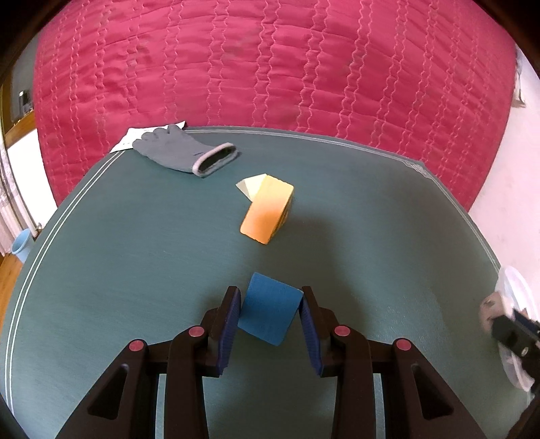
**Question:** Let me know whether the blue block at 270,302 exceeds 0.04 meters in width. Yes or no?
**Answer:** no

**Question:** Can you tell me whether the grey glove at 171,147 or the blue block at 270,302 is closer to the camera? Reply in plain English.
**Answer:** Measured from the camera, the closer of the grey glove at 171,147 and the blue block at 270,302 is the blue block.

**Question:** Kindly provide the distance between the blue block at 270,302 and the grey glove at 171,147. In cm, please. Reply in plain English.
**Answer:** From the blue block at 270,302 to the grey glove at 171,147 it is 28.1 centimeters.

